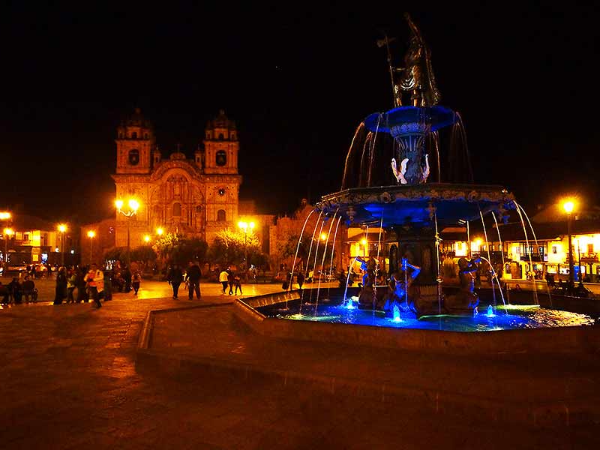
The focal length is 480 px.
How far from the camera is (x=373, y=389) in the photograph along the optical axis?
5041 mm

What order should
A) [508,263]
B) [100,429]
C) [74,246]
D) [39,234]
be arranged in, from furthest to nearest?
[74,246] → [39,234] → [508,263] → [100,429]

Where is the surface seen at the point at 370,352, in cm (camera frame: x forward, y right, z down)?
(679, 99, 179)

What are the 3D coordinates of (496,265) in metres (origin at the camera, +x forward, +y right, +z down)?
(12.32, 5.03, 1.05)

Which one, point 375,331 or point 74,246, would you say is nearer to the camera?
point 375,331

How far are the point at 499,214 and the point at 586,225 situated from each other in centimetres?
3143

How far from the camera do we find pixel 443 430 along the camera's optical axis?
421 centimetres

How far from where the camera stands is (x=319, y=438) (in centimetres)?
407

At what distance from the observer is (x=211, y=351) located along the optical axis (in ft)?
22.9

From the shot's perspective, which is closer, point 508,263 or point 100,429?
point 100,429

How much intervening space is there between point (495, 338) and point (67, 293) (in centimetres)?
1442

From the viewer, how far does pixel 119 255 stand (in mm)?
51623

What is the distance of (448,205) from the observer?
994cm

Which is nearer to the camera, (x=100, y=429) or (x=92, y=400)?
(x=100, y=429)

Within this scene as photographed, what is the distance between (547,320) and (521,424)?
20.4 feet

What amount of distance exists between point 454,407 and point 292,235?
50.9 m

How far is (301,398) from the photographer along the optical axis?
5109 millimetres

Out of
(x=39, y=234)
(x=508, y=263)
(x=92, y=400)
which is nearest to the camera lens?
(x=92, y=400)

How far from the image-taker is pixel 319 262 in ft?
159

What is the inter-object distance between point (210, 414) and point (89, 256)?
67.8 meters

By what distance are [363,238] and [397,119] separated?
36139mm

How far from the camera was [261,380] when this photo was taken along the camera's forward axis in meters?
5.69

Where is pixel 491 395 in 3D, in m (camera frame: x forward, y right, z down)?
(4.74, 1.89, 1.68)
